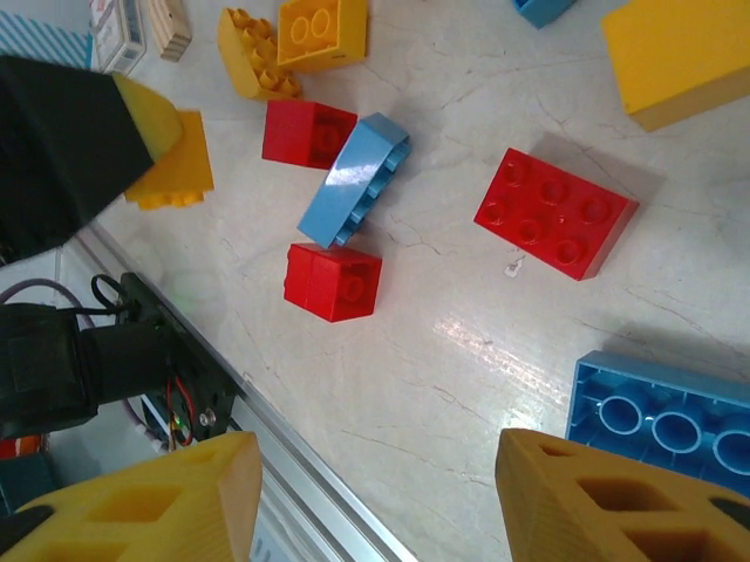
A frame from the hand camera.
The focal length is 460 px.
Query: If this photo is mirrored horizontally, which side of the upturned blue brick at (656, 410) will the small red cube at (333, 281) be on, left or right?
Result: right
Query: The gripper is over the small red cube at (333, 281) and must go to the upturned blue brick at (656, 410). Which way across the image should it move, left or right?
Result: right
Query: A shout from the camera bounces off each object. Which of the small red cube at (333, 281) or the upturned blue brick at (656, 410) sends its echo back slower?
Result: the small red cube
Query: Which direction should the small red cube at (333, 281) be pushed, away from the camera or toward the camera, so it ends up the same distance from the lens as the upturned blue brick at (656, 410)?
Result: toward the camera
